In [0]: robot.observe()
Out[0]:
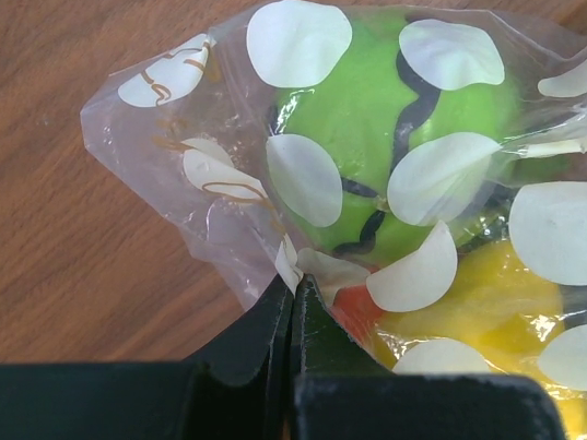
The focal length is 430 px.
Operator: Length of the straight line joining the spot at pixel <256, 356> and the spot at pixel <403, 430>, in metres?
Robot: Roughly 0.052 m
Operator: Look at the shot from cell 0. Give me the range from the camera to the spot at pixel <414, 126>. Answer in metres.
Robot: Roughly 0.114 m
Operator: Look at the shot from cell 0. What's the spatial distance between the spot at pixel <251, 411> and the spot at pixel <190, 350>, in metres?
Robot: Roughly 0.192 m
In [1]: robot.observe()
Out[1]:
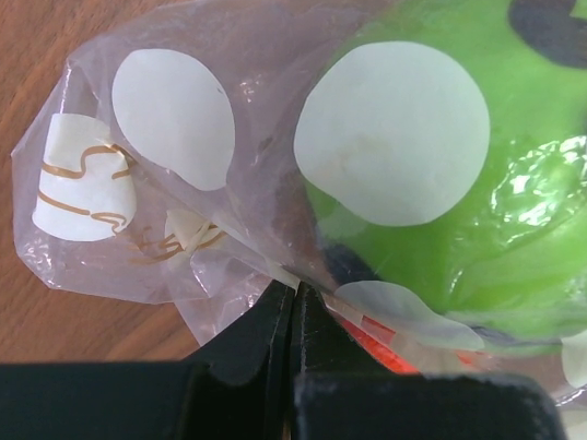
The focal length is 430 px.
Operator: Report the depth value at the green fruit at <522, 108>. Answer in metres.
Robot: Roughly 0.072 m
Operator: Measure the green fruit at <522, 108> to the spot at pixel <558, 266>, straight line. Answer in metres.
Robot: Roughly 0.031 m
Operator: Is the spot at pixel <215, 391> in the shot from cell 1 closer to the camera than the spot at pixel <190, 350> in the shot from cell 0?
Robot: Yep
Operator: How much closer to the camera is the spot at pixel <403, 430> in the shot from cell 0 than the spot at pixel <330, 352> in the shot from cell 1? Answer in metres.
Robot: 0.051 m
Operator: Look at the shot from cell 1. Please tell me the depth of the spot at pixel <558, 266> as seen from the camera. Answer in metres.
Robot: Roughly 0.078 m
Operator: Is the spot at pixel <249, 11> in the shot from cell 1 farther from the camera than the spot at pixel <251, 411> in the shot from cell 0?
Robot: Yep
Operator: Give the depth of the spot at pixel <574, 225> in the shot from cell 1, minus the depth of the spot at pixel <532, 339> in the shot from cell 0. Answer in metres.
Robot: -0.033 m
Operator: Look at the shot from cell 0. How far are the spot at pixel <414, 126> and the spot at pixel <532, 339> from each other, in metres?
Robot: Roughly 0.064 m
